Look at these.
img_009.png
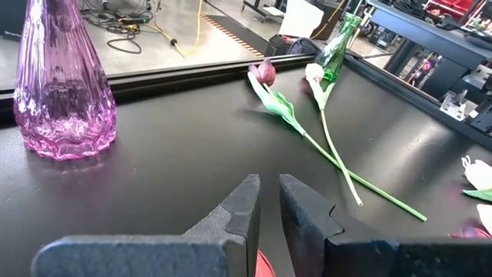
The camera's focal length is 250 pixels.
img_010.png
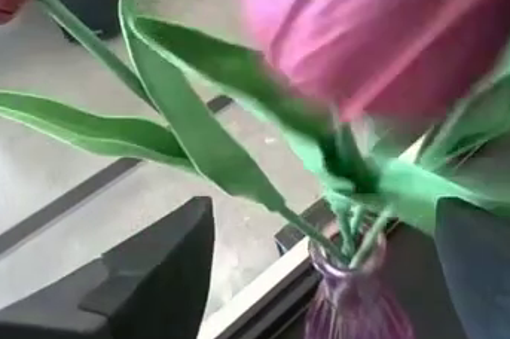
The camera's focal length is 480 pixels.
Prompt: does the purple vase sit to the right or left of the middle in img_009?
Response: left

